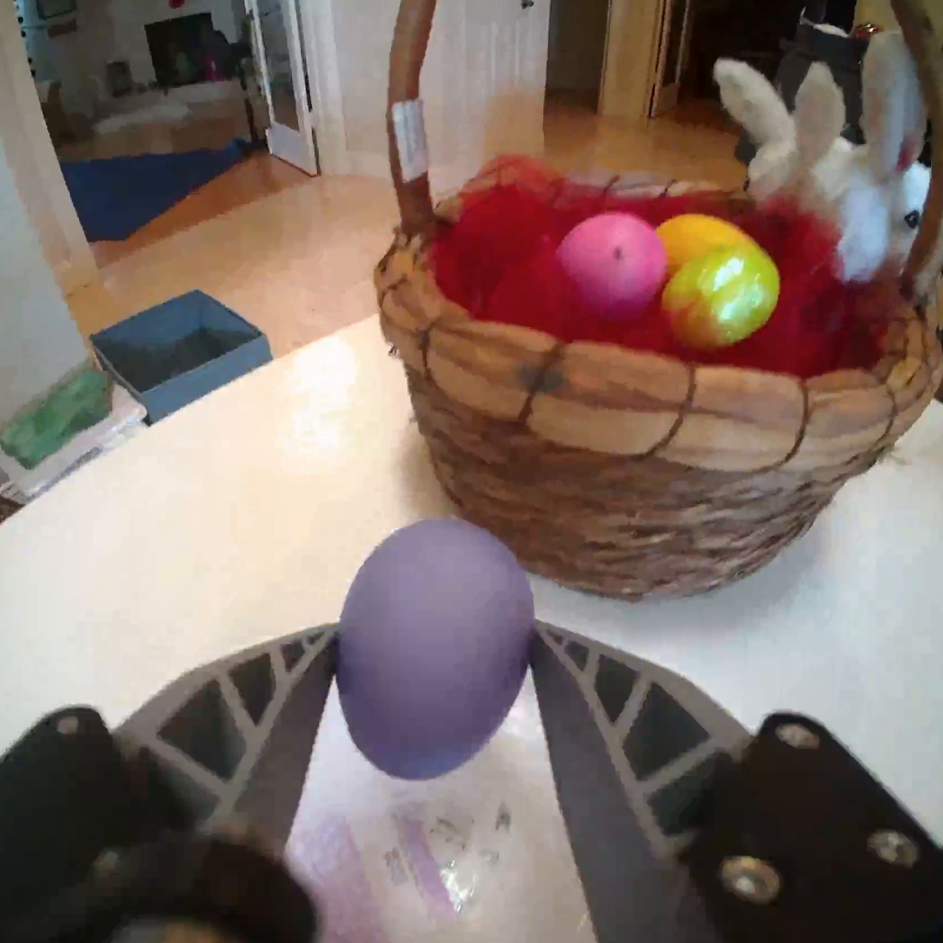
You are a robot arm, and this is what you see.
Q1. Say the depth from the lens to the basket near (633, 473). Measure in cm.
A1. 17.3 centimetres.

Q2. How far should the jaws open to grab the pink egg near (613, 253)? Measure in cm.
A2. 3.4 centimetres.

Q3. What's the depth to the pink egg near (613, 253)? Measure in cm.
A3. 18.5 centimetres.

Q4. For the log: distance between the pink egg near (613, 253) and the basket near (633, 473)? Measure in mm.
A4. 78 millimetres.

